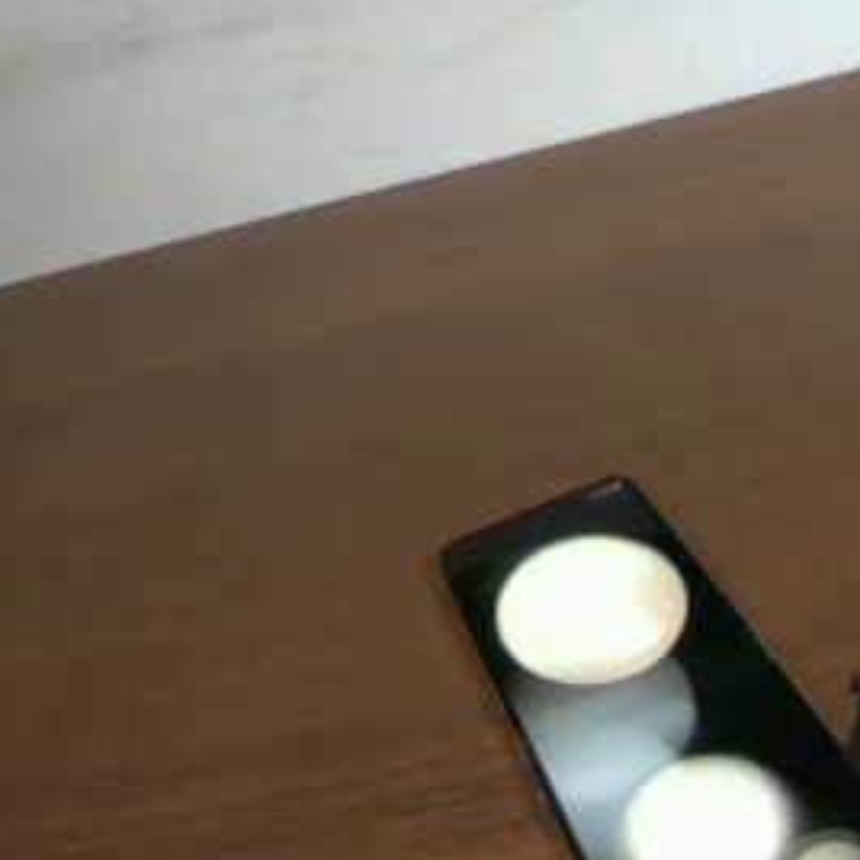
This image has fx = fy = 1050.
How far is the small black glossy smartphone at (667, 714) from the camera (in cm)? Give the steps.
Real size ≈ 7.0 cm
Opposite edges: (539, 776), (774, 663)
Size in the image = √((774 − 539)² + (776 − 663)²) = 261 px
Distance from the camera = focal length × real size ÷ size in the image = 1050 × 7.0 ÷ 261 = 28.2 cm
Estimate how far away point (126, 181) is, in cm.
63.5
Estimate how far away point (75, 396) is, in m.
0.522
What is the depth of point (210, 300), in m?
0.572
